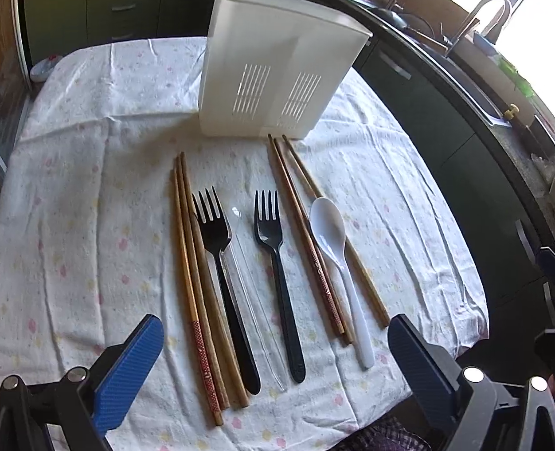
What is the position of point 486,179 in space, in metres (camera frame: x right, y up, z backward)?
(0.526, 0.126, -0.533)

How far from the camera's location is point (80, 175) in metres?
0.21

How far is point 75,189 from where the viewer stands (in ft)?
0.68

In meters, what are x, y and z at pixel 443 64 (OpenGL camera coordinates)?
(0.683, 0.676, -0.827)

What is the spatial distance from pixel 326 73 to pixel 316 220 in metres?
0.15

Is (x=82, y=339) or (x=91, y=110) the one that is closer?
(x=82, y=339)

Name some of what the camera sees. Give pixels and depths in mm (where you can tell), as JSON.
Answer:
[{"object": "white slotted utensil holder", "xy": [273, 66], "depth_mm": 220}, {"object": "white flowered cloth", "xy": [100, 217], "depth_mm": 204}, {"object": "white spoon", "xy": [328, 225], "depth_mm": 265}, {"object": "clear utensil", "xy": [253, 296]}]

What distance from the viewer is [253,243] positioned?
9.44 inches

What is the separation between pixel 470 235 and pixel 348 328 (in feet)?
1.99

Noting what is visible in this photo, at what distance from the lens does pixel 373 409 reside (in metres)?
0.19

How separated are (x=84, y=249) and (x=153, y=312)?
8.2cm

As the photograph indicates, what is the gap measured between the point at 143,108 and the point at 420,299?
0.39 m

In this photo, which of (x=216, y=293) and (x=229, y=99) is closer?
(x=216, y=293)

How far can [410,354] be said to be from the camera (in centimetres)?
8.4

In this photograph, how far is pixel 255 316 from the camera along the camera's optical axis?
8.19 inches

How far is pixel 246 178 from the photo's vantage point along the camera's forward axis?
271 millimetres

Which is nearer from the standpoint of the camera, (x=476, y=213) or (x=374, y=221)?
(x=374, y=221)

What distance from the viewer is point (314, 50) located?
210 mm
